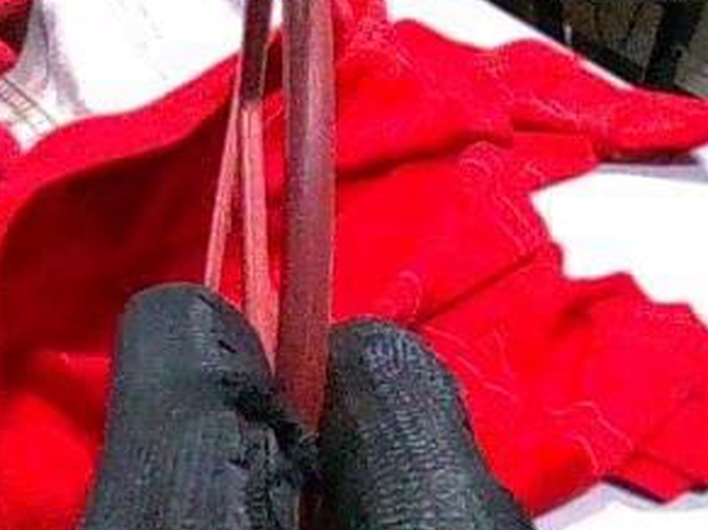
| the spot at pixel (614, 134) depth value | 0.528 metres |
| Euclidean distance the spot at pixel (312, 460) to the spot at pixel (475, 117) | 0.264 metres |
| the spot at pixel (176, 195) observed depth | 0.226 metres |
| the spot at pixel (475, 117) camera distance | 0.331 metres |
